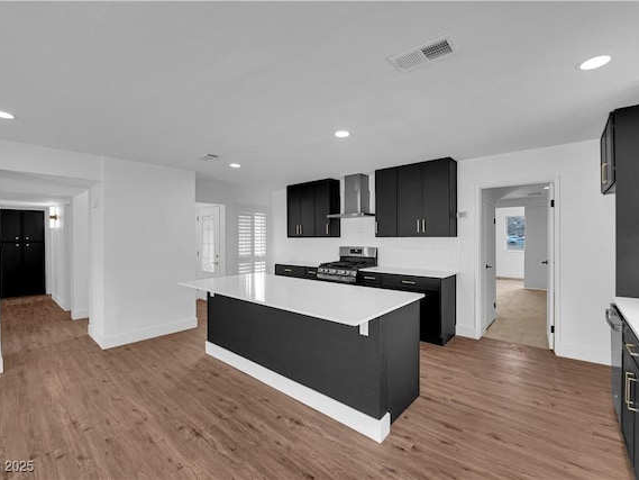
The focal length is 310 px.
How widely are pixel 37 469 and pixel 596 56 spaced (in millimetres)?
4128

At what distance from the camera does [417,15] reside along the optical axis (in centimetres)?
141

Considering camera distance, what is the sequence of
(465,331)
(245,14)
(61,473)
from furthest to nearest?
(465,331), (61,473), (245,14)

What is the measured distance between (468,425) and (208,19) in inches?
119

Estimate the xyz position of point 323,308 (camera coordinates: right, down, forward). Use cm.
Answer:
(4, 48, 215)

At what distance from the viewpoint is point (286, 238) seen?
21.6 ft

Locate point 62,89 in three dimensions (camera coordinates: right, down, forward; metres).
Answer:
(-1.77, -1.04, 2.18)

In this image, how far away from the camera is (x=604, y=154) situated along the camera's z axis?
108 inches

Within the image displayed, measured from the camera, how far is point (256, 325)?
3.08 metres

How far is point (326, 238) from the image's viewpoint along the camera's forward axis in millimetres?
5846

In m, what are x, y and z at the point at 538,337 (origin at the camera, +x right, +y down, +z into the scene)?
(3.02, 1.34, 4.09)

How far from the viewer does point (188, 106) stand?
244 cm

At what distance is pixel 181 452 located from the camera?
6.72 feet

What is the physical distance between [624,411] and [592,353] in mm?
1748

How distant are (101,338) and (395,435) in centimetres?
380

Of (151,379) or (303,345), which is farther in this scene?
(151,379)

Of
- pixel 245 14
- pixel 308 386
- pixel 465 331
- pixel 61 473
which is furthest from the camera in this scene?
pixel 465 331

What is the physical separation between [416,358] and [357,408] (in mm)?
700

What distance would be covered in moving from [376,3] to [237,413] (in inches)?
111

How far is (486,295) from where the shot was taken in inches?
172

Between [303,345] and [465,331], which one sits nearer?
[303,345]

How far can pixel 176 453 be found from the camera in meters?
2.04

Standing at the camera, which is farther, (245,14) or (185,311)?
(185,311)
